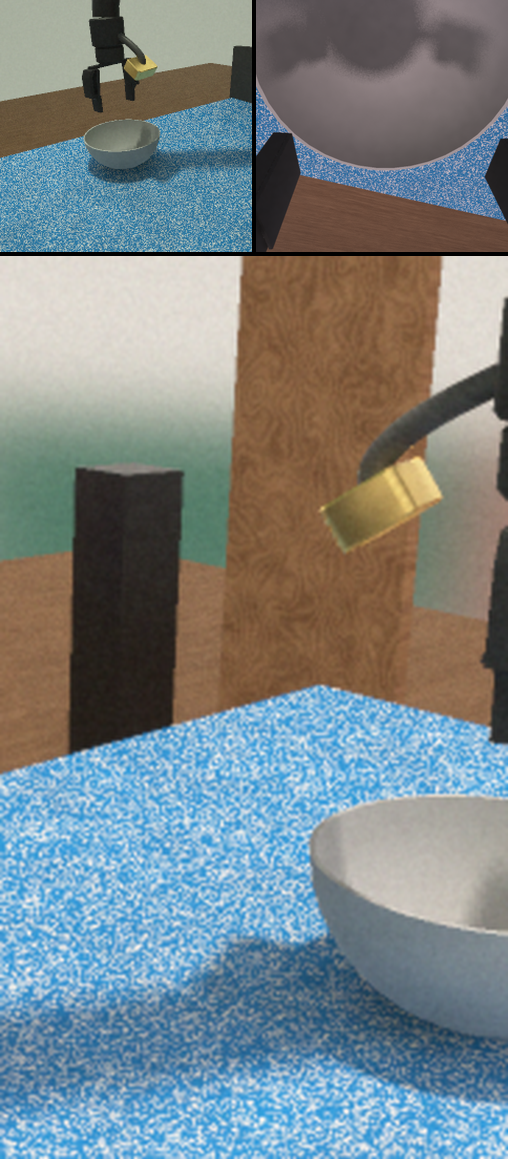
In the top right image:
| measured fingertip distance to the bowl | 141 mm |
